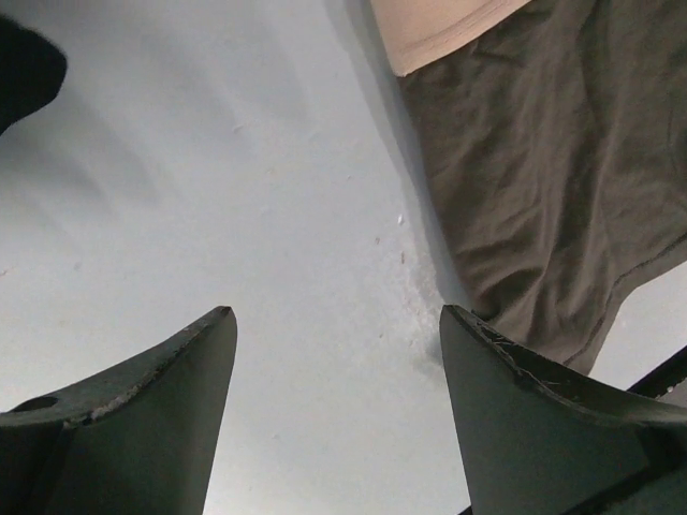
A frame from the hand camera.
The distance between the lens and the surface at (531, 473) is 0.078 m.
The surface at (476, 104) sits 0.176 m from the camera.
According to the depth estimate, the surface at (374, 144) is 0.187 m from the camera.
